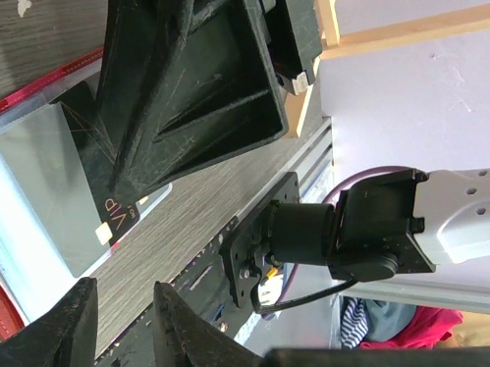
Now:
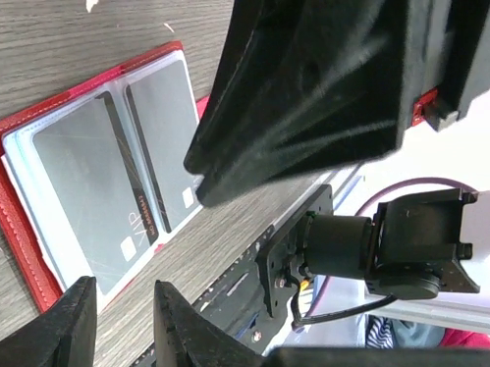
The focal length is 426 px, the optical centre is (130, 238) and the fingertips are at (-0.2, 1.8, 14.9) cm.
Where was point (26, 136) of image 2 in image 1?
out of view
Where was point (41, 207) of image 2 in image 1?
out of view
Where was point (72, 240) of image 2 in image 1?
[18, 251]
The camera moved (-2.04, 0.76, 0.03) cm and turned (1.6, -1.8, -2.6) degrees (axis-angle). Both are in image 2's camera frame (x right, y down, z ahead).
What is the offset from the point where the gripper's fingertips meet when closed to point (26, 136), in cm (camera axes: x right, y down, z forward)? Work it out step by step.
Same point in image 1: out of view, so can't triangulate
Depth ≈ 17.0 cm
Right of the camera = (x - centre x) * depth / focal length = (26 - 130) * 17.0 / 426 = -4.2 cm
Down from the camera = (y - centre y) * depth / focal length = (136 - 238) * 17.0 / 426 = -4.1 cm
From the fingertips = (right, down, depth) - fingertips = (-4.2, -4.1, 17.0) - (-0.2, 1.8, 14.9) = (-4.0, -5.9, 2.1) cm
Would closing now pinch that exact spot? no
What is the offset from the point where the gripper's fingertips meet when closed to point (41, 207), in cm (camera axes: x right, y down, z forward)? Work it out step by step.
Same point in image 1: out of view, so can't triangulate
Depth ≈ 17.7 cm
Right of the camera = (x - centre x) * depth / focal length = (41 - 130) * 17.7 / 426 = -3.7 cm
Down from the camera = (y - centre y) * depth / focal length = (207 - 238) * 17.7 / 426 = -1.3 cm
From the fingertips = (right, down, depth) - fingertips = (-3.7, -1.3, 17.7) - (-0.2, 1.8, 14.9) = (-3.5, -3.1, 2.8) cm
Would closing now pinch that exact spot? no
